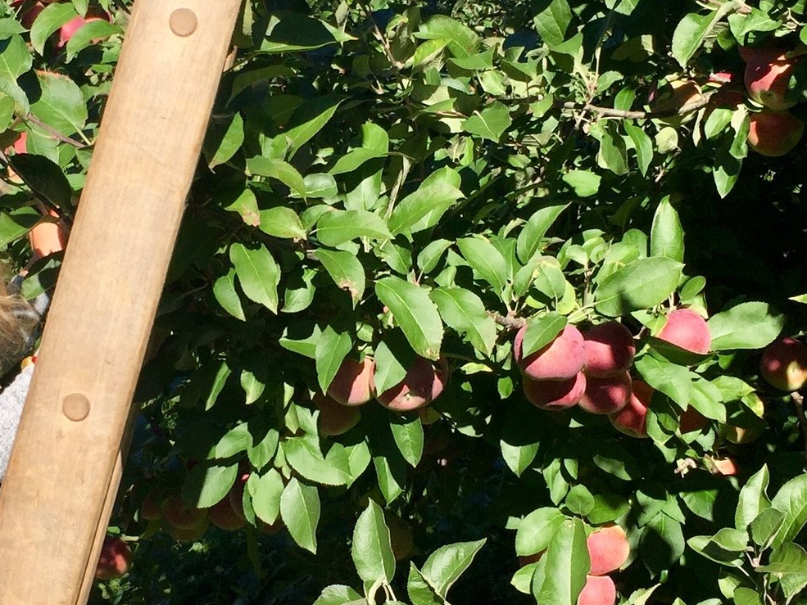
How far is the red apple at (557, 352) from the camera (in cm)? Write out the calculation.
Opposite edges: (514, 352), (584, 352)
True size ≈ 6.8 cm
Apparent size = 584 - 514 = 70 px
Focal length ≈ 1420 px
Distance from the camera = focal length * true size / apparent size = 1420 * 6.8 / 70 = 137.9 cm
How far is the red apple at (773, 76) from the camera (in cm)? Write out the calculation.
Opposite edges: (770, 48), (770, 109)
True size ≈ 6.6 cm
Apparent size = 109 - 48 = 61 px
Distance from the camera = focal length * true size / apparent size = 1420 * 6.6 / 61 = 153.6 cm
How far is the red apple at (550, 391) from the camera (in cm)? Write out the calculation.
Opposite edges: (523, 392), (586, 387)
True size ≈ 6.4 cm
Apparent size = sqrt((586 - 523)^2 + (392 - 387)^2) = 63 px
Distance from the camera = focal length * true size / apparent size = 1420 * 6.4 / 63 = 144.3 cm
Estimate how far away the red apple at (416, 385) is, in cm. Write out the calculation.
Opposite edges: (392, 411), (438, 364)
True size ≈ 6.8 cm
Apparent size = sqrt((438 - 392)^2 + (411 - 364)^2) = 66 px
Distance from the camera = focal length * true size / apparent size = 1420 * 6.8 / 66 = 146.3 cm
